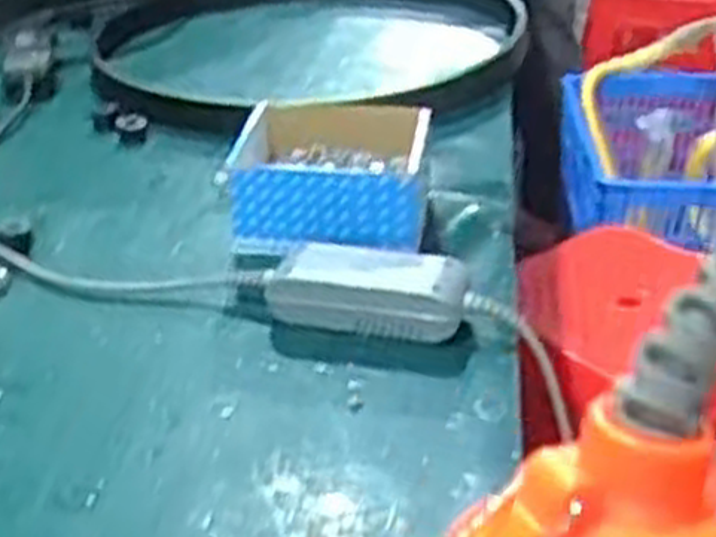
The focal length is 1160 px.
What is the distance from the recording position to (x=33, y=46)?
43.69 inches

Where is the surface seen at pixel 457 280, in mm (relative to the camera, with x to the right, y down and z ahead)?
(62, 7, 721)

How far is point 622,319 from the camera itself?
3.927 feet

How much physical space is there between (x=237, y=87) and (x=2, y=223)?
0.367 meters

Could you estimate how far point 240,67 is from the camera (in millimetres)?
1177

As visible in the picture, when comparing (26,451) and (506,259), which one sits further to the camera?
(506,259)

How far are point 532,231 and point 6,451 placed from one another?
1629mm

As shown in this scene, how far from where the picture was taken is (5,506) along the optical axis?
60.7 cm

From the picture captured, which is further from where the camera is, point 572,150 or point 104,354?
point 572,150

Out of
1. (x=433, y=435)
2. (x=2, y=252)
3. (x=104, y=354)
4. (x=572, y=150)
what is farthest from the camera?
(x=572, y=150)

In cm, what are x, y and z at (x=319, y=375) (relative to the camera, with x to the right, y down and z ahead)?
(-2.3, 6.4, 69.3)

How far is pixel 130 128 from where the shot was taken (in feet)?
3.302

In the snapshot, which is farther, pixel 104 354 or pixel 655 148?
pixel 655 148

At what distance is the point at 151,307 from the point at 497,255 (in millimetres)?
235

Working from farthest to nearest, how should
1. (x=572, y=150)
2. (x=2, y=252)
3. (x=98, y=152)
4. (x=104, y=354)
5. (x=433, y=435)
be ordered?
(x=572, y=150)
(x=98, y=152)
(x=2, y=252)
(x=104, y=354)
(x=433, y=435)

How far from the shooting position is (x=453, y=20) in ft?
4.117

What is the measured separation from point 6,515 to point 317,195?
0.297 m

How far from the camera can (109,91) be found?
1063mm

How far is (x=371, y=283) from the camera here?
2.343ft

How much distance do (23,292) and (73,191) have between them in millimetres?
151

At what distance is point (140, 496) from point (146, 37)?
72.0 centimetres

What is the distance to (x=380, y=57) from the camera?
4.286ft

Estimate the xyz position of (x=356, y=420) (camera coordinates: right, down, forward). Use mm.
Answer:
(-1, 86, 656)
